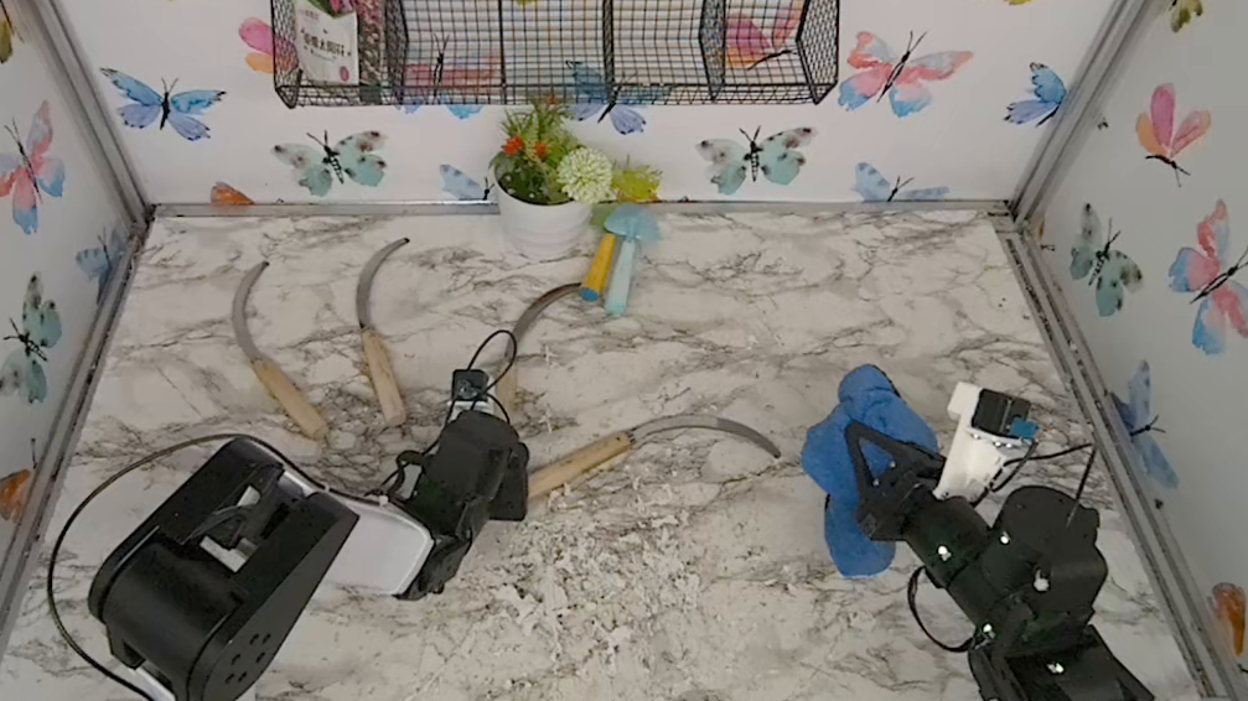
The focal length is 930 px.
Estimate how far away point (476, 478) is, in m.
0.780
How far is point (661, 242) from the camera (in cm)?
120.1
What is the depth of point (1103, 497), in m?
0.970
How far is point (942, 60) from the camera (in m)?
1.111
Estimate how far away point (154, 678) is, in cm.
52.5
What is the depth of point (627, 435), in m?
1.004
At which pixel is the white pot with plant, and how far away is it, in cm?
(553, 186), 107.1 cm
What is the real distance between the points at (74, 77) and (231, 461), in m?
0.725
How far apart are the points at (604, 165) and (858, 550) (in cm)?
49.2
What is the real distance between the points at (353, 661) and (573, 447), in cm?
30.6
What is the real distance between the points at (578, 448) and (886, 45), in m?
0.594
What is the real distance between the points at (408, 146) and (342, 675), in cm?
61.6
